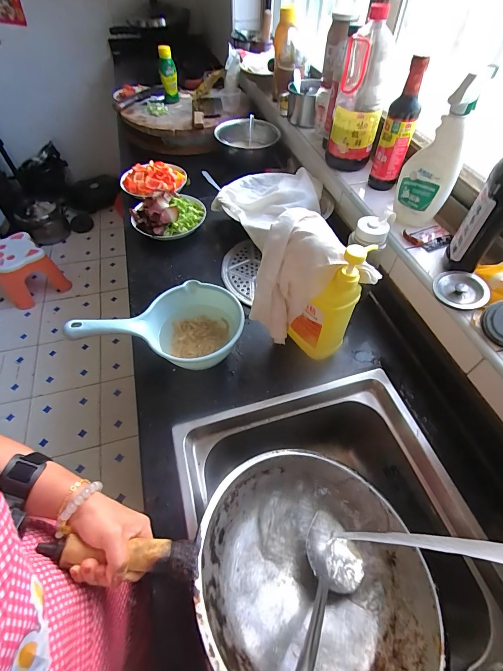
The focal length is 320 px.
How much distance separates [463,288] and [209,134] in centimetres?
91.9

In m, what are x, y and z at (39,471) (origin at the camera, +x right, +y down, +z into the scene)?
(-0.243, 0.155, 0.362)

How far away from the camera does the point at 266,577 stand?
443 millimetres

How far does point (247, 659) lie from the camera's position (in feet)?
1.196

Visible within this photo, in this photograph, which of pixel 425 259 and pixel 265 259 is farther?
pixel 425 259

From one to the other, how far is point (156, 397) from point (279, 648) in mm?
389

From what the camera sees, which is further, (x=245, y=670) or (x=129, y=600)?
(x=129, y=600)

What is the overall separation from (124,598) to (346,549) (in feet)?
1.059

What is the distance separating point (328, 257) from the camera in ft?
1.512

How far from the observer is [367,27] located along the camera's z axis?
638mm

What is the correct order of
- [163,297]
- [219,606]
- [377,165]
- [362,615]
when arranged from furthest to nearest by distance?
[377,165] > [163,297] > [362,615] > [219,606]

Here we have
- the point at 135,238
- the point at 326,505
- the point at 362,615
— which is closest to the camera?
the point at 362,615

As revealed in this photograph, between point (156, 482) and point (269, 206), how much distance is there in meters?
0.674

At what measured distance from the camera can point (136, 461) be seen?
1304 mm

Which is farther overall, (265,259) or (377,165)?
(377,165)

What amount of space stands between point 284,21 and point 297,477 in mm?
1236

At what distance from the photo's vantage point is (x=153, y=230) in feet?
2.627

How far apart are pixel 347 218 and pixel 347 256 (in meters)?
0.442

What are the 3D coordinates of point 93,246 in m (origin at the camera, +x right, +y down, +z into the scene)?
(-1.071, -0.600, 2.146)

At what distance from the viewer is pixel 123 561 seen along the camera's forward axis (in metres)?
0.333

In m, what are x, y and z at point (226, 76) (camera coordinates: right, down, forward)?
(-0.092, -0.942, 1.153)

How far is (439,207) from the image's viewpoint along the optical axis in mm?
625

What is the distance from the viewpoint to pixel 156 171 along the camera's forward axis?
936mm
